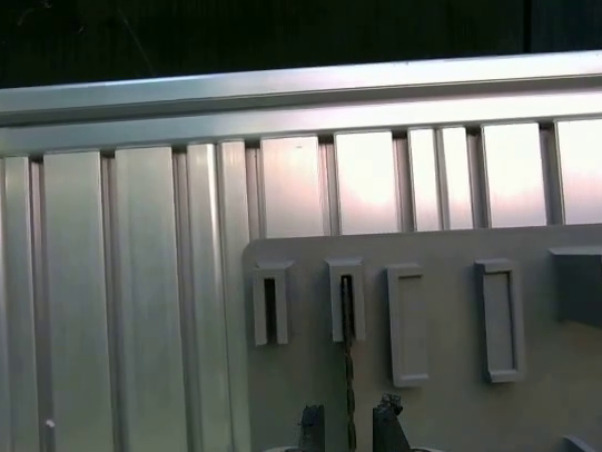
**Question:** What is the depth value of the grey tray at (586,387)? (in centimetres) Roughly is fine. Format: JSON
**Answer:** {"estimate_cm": 22}

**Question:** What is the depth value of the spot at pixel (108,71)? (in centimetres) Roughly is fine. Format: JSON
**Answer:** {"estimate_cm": 107}

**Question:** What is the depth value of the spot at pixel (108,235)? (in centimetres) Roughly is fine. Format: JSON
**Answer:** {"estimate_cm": 24}

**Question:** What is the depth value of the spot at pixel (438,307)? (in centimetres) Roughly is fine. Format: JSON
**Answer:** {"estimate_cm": 22}

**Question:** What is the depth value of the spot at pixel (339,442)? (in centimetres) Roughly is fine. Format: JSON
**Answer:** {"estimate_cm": 22}

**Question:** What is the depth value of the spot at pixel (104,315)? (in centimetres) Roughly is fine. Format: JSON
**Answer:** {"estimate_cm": 23}

